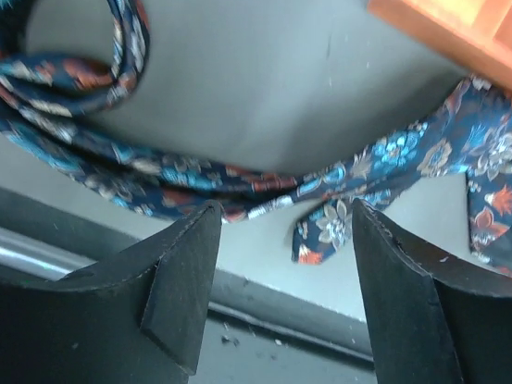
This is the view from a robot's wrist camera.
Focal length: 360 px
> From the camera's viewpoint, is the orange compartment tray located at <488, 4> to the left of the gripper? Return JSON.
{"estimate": false}
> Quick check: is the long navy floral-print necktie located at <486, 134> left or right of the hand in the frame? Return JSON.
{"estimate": "right"}
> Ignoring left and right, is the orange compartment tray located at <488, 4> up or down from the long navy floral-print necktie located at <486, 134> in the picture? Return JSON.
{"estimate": "up"}
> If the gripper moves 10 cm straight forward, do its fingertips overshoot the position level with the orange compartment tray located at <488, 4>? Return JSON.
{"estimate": false}
